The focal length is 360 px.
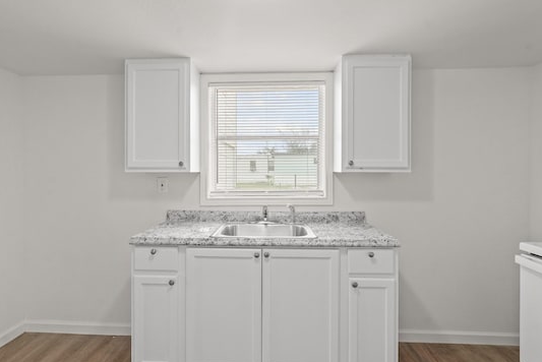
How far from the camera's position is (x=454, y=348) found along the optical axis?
2849 millimetres

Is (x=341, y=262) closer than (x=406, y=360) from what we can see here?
Yes

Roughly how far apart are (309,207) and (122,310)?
5.96 feet

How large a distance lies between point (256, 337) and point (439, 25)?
2171mm

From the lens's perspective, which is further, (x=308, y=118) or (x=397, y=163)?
(x=308, y=118)

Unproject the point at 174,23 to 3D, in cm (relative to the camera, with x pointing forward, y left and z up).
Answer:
(202, 56, 91)

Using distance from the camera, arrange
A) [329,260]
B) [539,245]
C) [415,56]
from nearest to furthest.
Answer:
1. [539,245]
2. [329,260]
3. [415,56]

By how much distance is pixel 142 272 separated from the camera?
7.42 ft

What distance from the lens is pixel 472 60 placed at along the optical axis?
2715mm

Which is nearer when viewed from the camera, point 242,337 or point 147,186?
point 242,337

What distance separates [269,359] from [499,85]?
2.71 meters

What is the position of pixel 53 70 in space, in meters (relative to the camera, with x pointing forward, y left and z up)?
(2.87, 1.80, 0.91)

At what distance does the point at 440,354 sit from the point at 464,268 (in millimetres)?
692

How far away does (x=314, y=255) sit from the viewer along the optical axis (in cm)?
224

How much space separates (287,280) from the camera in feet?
7.35

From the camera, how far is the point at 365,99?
2581 mm

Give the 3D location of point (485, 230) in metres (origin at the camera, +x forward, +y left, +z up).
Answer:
(2.94, -1.73, -0.40)

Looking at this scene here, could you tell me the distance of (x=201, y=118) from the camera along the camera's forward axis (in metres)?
2.99

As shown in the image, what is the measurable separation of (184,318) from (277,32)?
1876 millimetres

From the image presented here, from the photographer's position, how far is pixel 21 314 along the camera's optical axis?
117 inches

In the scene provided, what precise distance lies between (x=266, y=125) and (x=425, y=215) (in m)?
1.51

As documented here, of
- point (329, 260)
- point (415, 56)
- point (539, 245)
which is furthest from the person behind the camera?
point (415, 56)

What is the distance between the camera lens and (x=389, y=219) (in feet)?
9.74
